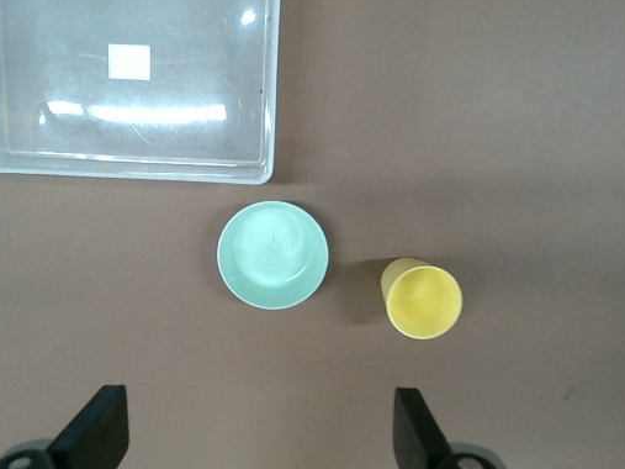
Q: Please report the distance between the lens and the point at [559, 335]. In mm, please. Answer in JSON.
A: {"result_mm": 592}
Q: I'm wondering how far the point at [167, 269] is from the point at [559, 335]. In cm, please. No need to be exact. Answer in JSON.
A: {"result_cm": 48}
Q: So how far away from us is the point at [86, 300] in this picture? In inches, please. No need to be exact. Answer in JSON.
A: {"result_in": 22}
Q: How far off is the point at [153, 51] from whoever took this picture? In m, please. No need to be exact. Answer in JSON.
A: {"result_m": 0.51}
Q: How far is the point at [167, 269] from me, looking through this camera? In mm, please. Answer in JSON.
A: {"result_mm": 554}
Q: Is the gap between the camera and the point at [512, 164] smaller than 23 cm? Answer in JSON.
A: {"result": false}
